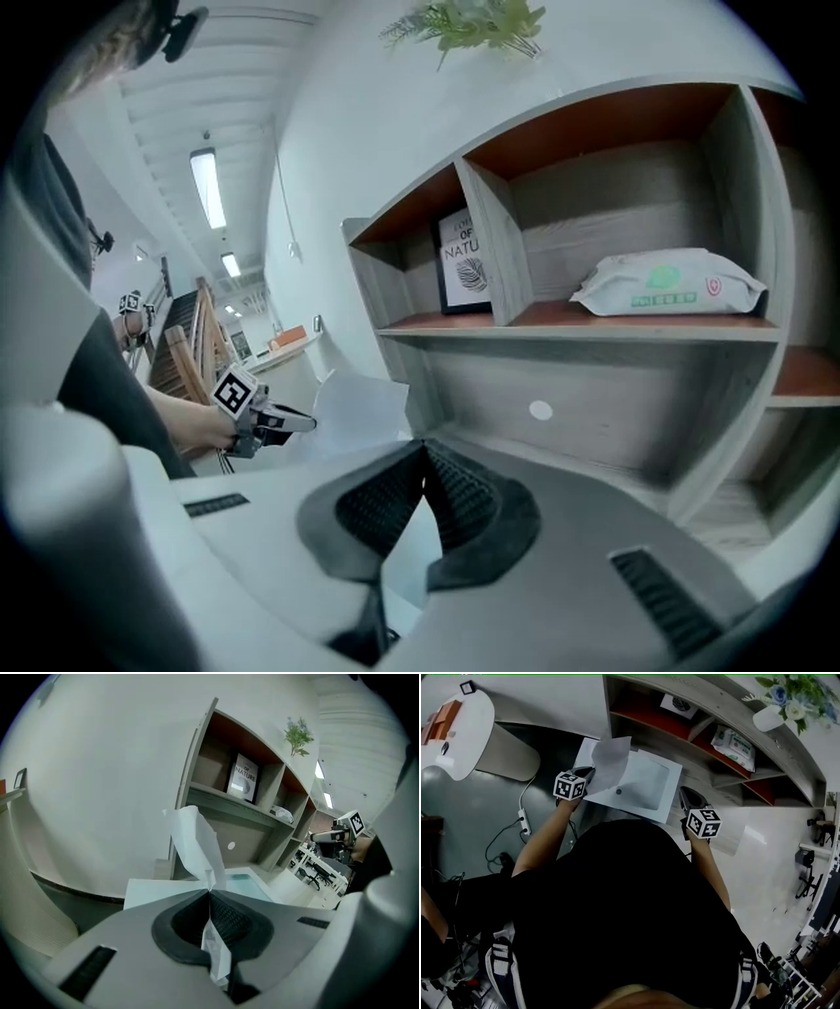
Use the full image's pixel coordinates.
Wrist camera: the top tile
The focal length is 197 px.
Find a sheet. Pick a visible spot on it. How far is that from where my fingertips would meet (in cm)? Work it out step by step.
Where the fingertips would meet: at (410, 432), depth ≈ 10.7 cm
Sheet: at (363, 400), depth ≈ 38.1 cm
Forward = object depth - fingertip depth = 38.1 - 10.7 = 27.4 cm
Right of the fingertips ≈ -11.3 cm
Down from the fingertips ≈ 6.8 cm
Straight-line distance = sqrt(forward^2 + right^2 + down^2) = sqrt(27.4^2 + (-11.3)^2 + 6.8^2) = 30.4 cm
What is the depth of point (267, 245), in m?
2.168
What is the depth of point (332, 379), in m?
0.385
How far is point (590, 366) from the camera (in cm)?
27.3
